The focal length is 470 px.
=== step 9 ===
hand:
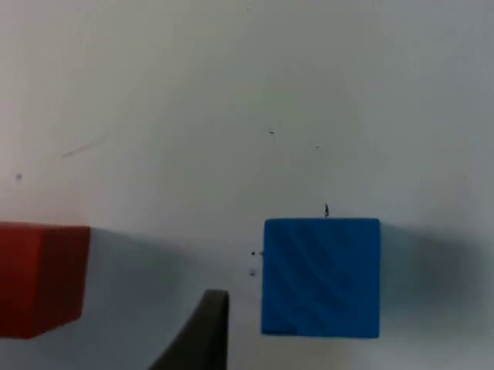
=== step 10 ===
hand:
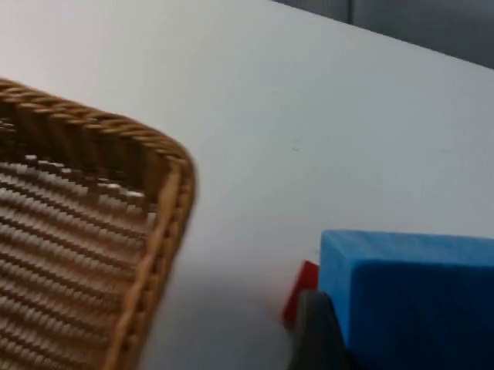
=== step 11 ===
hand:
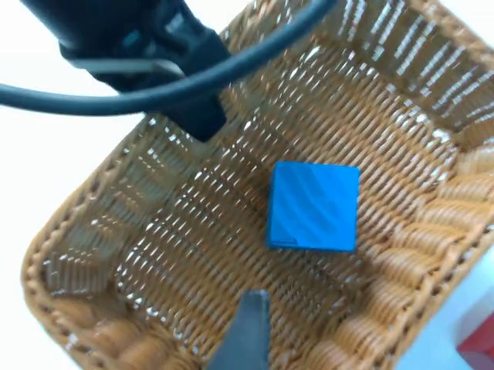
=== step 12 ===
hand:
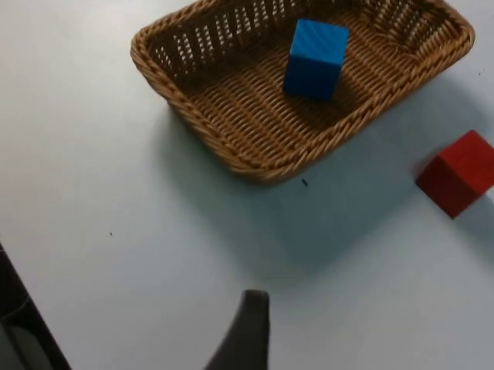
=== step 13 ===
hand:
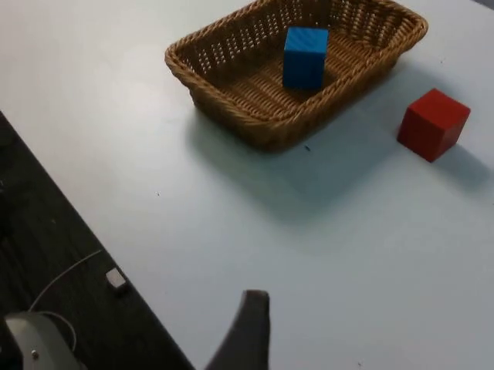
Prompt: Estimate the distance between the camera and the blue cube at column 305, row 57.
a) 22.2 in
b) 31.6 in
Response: a

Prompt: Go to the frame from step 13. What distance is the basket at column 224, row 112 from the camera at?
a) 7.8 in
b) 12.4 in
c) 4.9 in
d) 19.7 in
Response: d

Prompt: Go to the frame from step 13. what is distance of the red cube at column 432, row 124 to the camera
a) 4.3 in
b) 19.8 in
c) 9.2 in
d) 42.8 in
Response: b

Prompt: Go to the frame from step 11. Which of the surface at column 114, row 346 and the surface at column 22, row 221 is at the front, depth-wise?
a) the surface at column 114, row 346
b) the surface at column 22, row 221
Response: a

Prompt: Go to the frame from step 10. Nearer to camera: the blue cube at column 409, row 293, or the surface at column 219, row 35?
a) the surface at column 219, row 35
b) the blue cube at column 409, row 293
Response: b

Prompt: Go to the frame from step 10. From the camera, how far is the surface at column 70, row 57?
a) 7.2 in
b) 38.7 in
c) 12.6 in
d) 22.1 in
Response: d

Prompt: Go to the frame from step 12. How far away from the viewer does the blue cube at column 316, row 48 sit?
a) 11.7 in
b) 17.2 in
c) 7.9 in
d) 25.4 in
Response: b

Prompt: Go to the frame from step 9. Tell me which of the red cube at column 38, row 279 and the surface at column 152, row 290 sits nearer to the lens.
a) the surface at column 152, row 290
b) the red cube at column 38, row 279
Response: b

